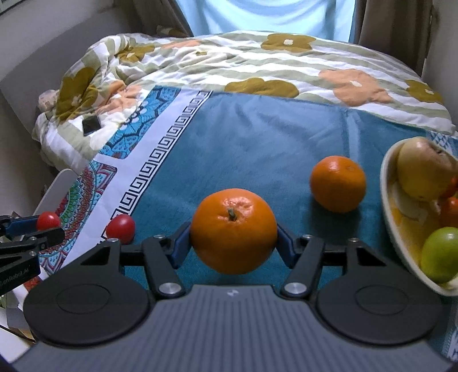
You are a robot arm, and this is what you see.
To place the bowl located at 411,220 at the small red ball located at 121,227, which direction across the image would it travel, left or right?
left
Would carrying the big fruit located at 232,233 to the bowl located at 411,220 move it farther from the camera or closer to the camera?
farther
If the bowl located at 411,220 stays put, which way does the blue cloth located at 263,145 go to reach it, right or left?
right
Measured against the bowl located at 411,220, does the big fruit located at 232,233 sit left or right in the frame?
left
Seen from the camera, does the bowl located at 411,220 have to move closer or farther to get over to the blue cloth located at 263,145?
farther
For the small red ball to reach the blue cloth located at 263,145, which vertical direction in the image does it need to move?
up
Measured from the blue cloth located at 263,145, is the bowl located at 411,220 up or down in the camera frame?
down
